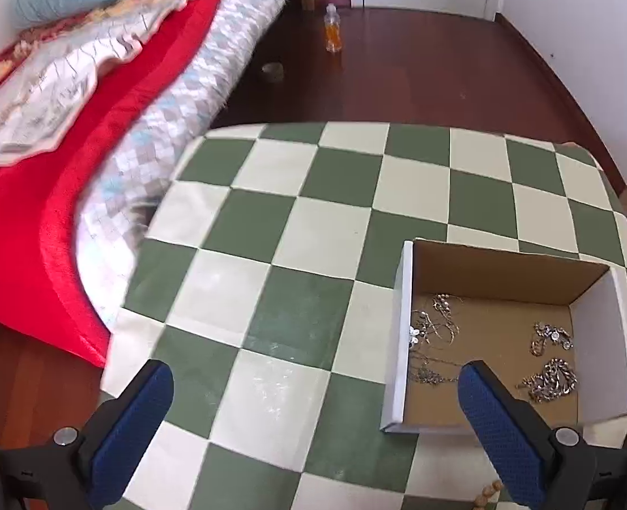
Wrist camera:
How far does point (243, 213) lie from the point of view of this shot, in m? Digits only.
0.333
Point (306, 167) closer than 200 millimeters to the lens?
No
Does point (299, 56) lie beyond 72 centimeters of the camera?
Yes
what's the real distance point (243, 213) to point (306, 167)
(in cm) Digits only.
8.4
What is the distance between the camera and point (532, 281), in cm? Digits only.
23.1
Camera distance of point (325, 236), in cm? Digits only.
31.1
